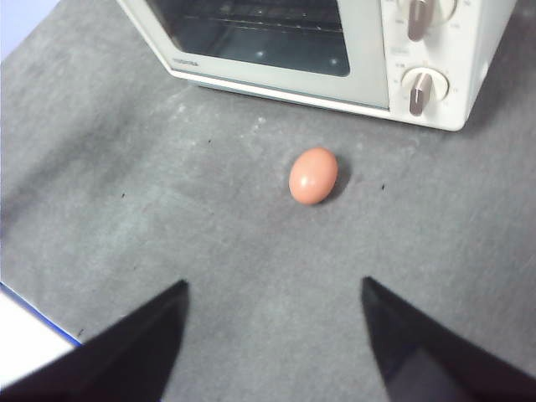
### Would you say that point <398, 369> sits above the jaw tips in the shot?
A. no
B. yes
A. no

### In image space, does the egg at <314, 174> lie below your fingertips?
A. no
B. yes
A. no

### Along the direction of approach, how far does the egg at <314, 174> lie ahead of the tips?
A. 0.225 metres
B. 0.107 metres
A. 0.225 metres

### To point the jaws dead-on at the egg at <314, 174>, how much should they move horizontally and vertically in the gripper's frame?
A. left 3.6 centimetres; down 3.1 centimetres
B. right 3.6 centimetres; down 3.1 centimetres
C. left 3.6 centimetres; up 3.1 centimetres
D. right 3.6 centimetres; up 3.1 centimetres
B. right 3.6 centimetres; down 3.1 centimetres

